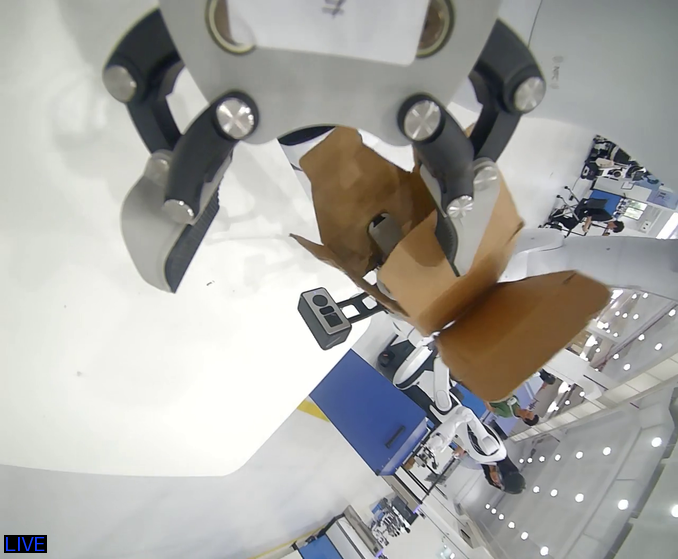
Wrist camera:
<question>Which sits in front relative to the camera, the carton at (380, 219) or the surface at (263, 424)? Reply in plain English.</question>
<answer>Comparing the carton at (380, 219) with the surface at (263, 424), the nearer to the camera is the carton at (380, 219).</answer>
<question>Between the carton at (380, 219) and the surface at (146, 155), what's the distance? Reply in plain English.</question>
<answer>The distance from the carton at (380, 219) to the surface at (146, 155) is 266 mm.</answer>
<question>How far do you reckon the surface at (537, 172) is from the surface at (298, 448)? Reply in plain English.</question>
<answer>Straight-line distance, the surface at (537, 172) to the surface at (298, 448): 4477 mm.</answer>
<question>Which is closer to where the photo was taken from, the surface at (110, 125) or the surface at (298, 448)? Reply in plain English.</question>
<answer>For the surface at (110, 125) versus the surface at (298, 448), closer to the camera is the surface at (110, 125).</answer>
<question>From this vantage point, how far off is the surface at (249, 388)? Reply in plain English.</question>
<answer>The camera is separated from the surface at (249, 388) by 563 mm.</answer>
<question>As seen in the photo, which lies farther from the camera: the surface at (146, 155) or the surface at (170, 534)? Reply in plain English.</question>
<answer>Comparing the surface at (146, 155) with the surface at (170, 534), the object at greater depth is the surface at (170, 534).</answer>
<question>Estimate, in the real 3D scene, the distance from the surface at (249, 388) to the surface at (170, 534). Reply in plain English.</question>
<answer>The surface at (249, 388) and the surface at (170, 534) sit about 2434 mm from each other.</answer>
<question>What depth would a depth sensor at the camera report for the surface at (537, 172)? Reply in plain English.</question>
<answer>The z-distance from the camera to the surface at (537, 172) is 3140 mm.</answer>
